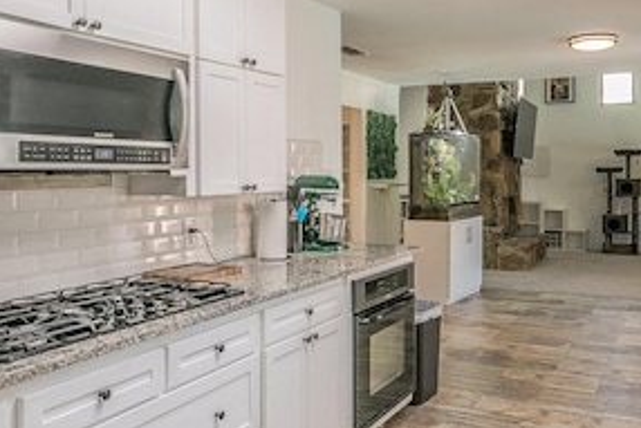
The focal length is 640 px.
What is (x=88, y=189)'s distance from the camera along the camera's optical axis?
2.56 m

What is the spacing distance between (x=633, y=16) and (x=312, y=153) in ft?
8.03

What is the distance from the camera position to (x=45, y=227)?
7.95ft

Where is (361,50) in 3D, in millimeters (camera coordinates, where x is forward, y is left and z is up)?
(5717, -393, 1492)

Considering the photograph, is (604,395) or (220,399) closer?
(220,399)

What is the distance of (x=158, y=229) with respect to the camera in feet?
9.51

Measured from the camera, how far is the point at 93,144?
6.88 ft

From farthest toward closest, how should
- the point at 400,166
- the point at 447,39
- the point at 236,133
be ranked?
the point at 400,166
the point at 447,39
the point at 236,133

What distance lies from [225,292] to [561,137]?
9.63m

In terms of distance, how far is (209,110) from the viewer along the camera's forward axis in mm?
2725

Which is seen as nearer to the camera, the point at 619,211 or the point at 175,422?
the point at 175,422

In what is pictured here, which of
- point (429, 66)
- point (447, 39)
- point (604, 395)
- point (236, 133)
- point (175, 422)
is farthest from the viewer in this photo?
point (429, 66)

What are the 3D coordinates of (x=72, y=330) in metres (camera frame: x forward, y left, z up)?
(1.88, 0.67, -0.31)

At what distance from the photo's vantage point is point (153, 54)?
7.73 ft

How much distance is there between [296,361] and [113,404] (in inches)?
35.2

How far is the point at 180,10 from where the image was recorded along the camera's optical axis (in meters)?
2.56

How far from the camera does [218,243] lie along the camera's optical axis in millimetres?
3201

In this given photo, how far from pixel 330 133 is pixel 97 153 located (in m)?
2.23

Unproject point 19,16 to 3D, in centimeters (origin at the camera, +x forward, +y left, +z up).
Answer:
(203, 90, 61)

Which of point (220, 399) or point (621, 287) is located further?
point (621, 287)

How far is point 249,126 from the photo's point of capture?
9.66ft

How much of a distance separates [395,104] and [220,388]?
7.10m

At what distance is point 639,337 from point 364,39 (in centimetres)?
330
